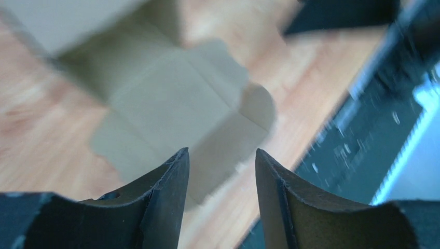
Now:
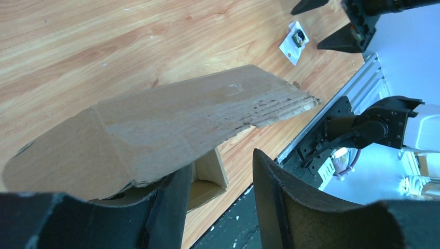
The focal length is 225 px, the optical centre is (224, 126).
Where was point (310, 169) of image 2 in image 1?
[401, 98]
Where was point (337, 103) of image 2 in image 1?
[422, 6]
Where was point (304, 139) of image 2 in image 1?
[382, 63]
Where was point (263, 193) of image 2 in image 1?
on the gripper
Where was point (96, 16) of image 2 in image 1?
out of view
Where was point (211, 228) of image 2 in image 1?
hidden
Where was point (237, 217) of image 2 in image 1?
[315, 168]
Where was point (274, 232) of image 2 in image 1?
on the gripper
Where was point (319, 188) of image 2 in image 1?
[422, 119]
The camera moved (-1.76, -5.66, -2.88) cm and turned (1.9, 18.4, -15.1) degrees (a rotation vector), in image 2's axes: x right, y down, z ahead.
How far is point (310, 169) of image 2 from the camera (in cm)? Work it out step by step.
Same point in image 1: (401, 98)
Lens distortion: small
Corrected for the turn = (401, 98) rotated by (-1.9, -18.4, 15.1) degrees = (306, 140)
Disparity in y = 140 - 169 = -29 px
Pixels from centre = 140 - 126 = 14 px
Depth = (focal length · move down - pixels from centre · move ahead) / disparity = (225 · (-5.66) - 14 · (-2.88)) / (-29) = (-1273.5 - (-40.32)) / (-29) = -1233.18 / (-29) = 42.5 cm
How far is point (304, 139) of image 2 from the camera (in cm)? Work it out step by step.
Same point in image 1: (382, 63)
Lens distortion: small
Corrected for the turn = (382, 63) rotated by (-1.9, -18.4, 15.1) degrees = (299, 108)
Disparity in y = 108 - 139 = -31 px
Pixels from centre = 108 - 126 = -18 px
Depth = (focal length · move down - pixels from centre · move ahead) / disparity = (225 · (-5.66) - (-18) · (-2.88)) / (-31) = (-1273.5 - 51.84) / (-31) = -1325.34 / (-31) = 42.8 cm
